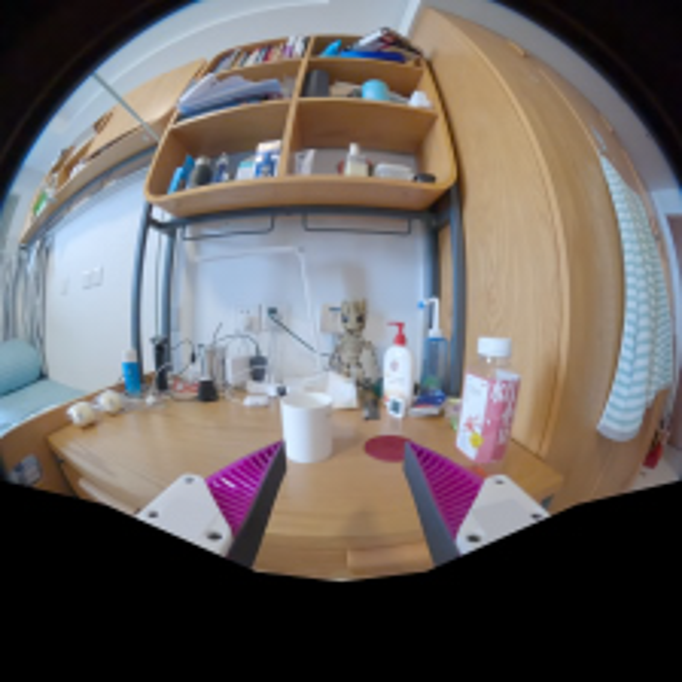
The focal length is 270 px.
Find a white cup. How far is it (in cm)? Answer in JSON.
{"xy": [312, 424], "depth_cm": 34.0}
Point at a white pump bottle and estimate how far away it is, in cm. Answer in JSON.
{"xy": [397, 372], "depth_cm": 56.1}
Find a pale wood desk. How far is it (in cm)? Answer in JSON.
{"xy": [184, 458], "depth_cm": 31.4}
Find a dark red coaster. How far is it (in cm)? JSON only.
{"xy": [391, 449], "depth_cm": 39.2}
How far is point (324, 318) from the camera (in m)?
0.727
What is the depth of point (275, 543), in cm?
20.2
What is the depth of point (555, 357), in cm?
29.8
